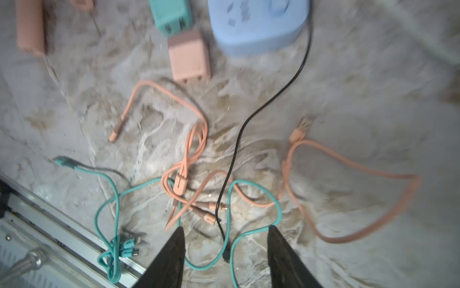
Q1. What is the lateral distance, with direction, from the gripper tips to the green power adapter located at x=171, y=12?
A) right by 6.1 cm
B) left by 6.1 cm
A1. B)

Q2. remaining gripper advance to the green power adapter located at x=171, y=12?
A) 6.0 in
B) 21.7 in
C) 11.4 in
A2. A)

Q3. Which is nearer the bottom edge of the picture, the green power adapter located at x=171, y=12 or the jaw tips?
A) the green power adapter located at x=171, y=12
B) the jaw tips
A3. B)

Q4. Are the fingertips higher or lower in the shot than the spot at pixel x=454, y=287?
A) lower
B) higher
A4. B)

